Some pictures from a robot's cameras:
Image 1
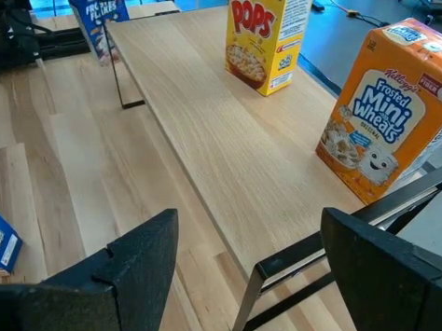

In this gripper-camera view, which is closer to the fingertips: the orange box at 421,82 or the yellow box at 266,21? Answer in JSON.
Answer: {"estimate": "orange box"}
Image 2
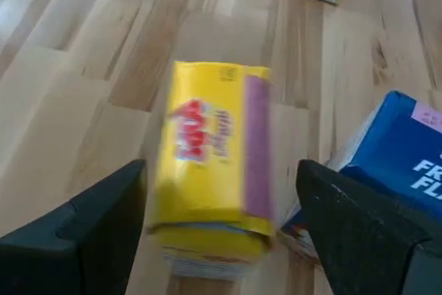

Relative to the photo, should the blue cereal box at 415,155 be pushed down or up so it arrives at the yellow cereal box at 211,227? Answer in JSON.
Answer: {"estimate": "down"}
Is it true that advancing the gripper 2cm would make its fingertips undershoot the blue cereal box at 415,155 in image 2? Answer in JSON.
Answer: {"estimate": false}
